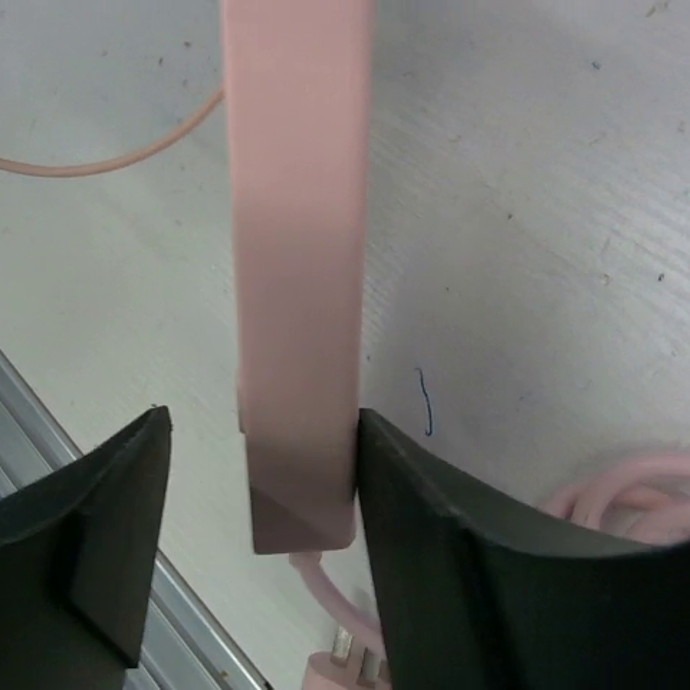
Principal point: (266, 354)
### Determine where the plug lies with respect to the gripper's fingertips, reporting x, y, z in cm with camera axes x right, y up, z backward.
(3.2, -10.0, -6.1)

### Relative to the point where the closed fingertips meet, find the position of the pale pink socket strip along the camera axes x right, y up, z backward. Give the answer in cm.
(0.7, 7.2, 4.7)

